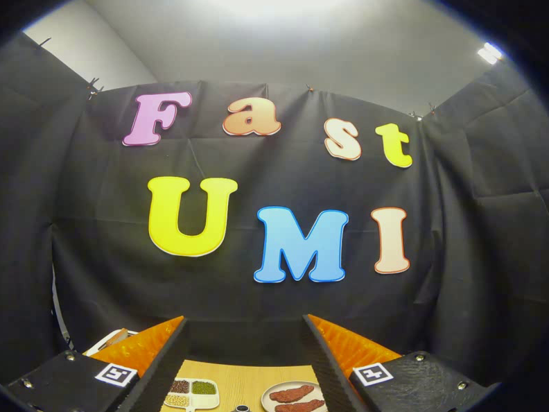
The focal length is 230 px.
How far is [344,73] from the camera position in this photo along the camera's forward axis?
1455 mm

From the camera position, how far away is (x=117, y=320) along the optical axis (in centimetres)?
56.9

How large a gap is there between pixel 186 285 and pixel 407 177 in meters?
1.070

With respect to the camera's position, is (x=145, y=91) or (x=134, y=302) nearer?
(x=134, y=302)

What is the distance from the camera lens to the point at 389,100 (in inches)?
50.08

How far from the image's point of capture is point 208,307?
64.9 cm

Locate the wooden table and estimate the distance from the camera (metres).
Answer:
(241, 385), 0.458 metres

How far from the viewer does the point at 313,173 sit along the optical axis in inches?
33.20

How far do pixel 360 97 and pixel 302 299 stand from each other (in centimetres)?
119.9

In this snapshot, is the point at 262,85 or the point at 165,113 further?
the point at 262,85

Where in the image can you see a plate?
(268, 402)

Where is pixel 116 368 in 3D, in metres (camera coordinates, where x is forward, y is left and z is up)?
(0.049, 0.061, -0.073)

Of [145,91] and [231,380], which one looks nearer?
[231,380]

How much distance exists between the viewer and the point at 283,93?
0.944 metres

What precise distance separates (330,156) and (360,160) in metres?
0.140

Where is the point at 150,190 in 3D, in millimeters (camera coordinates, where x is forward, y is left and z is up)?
(705, 427, 73)

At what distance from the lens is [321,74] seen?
155.5 centimetres

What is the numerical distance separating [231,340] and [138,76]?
7.368 feet

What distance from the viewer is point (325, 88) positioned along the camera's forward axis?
3.429 feet
